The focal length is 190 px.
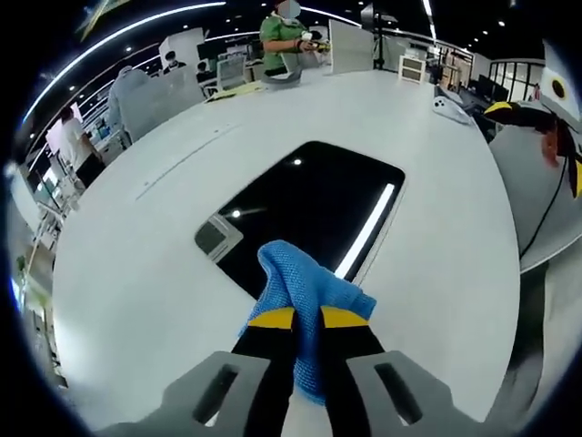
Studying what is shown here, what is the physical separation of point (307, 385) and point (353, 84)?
91.4cm

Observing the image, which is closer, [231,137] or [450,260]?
[450,260]

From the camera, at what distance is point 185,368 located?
0.348ft

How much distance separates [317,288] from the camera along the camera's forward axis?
0.125 metres

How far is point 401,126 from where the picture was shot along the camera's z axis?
0.339 metres

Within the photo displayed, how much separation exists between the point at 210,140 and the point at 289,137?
0.185 metres

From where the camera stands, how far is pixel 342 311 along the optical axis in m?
0.101

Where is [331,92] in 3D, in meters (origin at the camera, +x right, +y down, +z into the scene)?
(0.099, -0.436, 0.535)

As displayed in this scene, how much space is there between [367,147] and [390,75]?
1.352m

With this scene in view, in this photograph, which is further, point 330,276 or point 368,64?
point 368,64

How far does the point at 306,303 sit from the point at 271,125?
14.40 inches

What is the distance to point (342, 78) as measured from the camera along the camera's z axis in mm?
750

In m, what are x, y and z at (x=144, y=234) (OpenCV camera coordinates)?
(-0.225, 0.017, 0.206)

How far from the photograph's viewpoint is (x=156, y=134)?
0.529 m

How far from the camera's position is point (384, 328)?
12.3 centimetres

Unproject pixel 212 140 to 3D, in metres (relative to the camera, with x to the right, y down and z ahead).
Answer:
(-0.195, -0.177, 0.359)

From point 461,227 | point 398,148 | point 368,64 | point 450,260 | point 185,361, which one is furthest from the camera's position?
point 368,64

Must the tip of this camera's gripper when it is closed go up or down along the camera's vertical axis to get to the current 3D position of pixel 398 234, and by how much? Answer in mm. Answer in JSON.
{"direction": "up", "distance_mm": 38}

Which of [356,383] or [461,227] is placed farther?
[461,227]

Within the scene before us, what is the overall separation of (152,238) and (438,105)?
2.557 feet

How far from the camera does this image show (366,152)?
270 mm

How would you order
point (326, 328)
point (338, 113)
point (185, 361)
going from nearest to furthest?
point (326, 328)
point (185, 361)
point (338, 113)

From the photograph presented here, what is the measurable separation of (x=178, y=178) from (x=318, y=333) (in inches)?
12.55

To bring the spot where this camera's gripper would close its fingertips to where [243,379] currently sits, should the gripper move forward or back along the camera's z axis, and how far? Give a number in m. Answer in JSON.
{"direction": "back", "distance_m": 0.078}

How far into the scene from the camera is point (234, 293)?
15.1 centimetres

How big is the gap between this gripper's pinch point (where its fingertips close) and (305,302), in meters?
0.011

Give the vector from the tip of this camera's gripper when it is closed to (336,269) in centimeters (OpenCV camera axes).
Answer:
(3.1, -1.2, 3.1)
